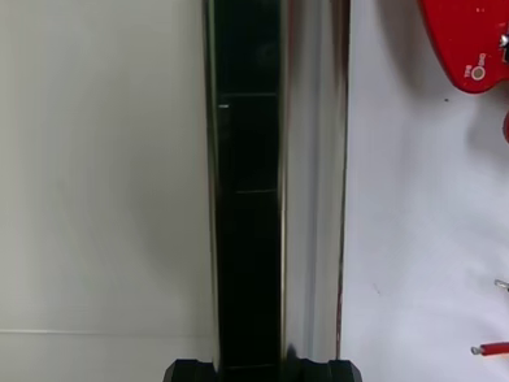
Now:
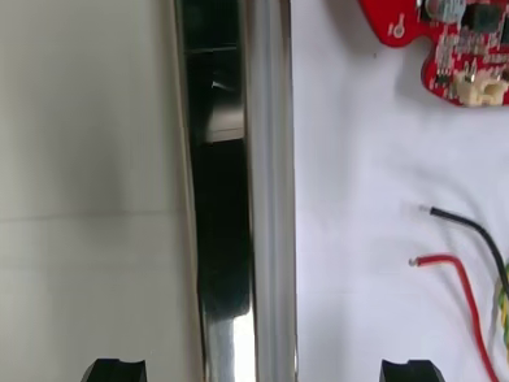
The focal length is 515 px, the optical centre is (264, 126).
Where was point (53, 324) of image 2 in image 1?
out of view
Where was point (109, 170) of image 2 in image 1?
out of view
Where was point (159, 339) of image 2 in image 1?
out of view
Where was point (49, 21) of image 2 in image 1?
out of view
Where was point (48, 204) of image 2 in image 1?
out of view
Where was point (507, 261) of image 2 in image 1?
out of view
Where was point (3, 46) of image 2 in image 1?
out of view
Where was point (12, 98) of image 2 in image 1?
out of view
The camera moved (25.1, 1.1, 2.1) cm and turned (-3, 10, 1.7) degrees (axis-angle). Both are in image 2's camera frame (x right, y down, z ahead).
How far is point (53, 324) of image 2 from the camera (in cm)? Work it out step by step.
Same point in image 1: out of view, so can't triangulate
Depth ≈ 13.5 cm
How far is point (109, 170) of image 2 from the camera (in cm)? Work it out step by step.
Same point in image 1: out of view, so can't triangulate
Depth ≈ 12.4 cm
